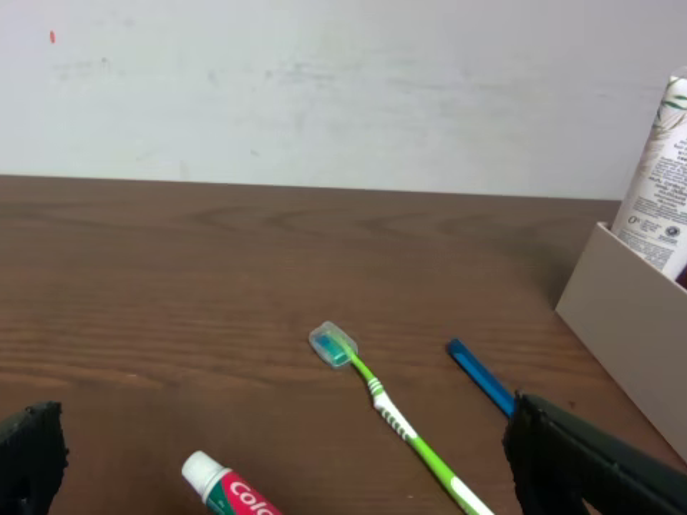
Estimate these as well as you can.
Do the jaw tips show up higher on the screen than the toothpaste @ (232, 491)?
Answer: Yes.
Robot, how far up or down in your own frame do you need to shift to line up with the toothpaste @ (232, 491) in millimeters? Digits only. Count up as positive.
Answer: -134
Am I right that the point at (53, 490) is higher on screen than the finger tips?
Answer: No.
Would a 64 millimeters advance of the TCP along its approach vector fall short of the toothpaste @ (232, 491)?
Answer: Yes.
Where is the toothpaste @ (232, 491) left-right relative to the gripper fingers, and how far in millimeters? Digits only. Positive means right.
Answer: -21
